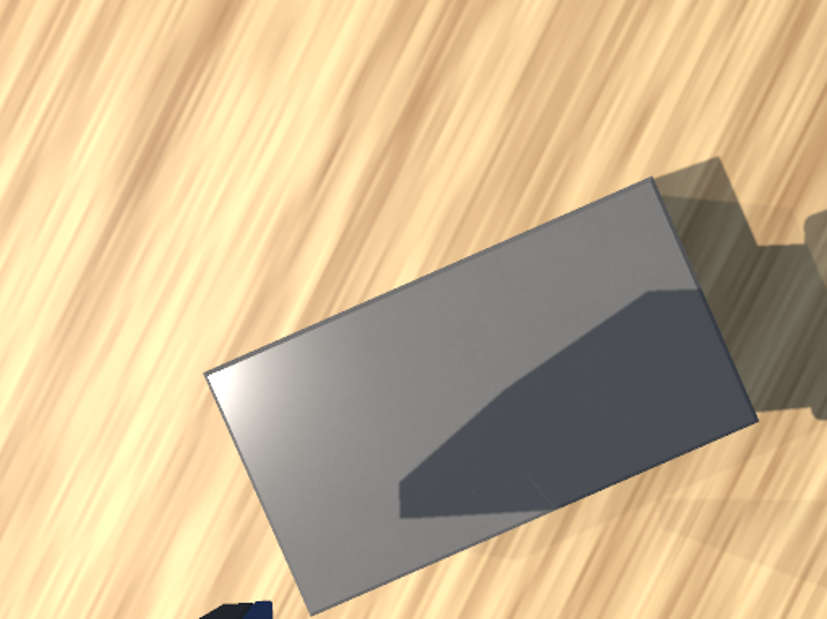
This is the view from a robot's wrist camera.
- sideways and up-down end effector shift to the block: left 0.7 in, then up 0.9 in
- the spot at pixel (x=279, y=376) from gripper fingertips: 2.7 in
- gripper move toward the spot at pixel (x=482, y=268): left 0.7 in, then up 1.7 in, then forward 1.4 in
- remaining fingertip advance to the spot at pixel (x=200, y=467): 3.2 in
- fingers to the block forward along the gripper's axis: 1.4 in
